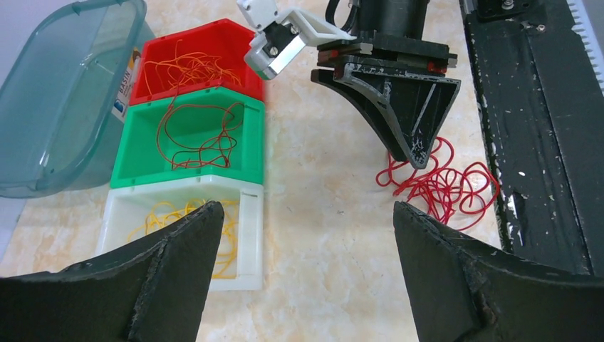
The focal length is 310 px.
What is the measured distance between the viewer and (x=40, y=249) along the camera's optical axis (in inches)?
18.43

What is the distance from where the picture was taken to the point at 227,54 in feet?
1.573

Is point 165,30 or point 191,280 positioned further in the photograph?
point 165,30

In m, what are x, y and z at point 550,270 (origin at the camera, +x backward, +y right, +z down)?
(-0.073, 0.058, 0.024)

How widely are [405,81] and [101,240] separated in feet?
1.179

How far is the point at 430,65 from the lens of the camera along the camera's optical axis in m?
0.232

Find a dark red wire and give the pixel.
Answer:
(202, 146)

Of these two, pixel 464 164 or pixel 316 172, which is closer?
pixel 464 164

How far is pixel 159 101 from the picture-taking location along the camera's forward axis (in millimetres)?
407

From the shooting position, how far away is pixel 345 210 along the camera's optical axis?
366 millimetres

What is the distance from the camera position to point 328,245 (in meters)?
0.356

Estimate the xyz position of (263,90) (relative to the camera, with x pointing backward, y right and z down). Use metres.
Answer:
(-0.433, -0.062, -0.114)

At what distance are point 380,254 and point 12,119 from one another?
2.086 ft

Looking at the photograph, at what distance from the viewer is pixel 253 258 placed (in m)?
0.337

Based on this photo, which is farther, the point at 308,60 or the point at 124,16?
the point at 124,16

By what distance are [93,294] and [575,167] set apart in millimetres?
408

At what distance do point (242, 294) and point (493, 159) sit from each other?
32.8 cm

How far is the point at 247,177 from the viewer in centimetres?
36.6
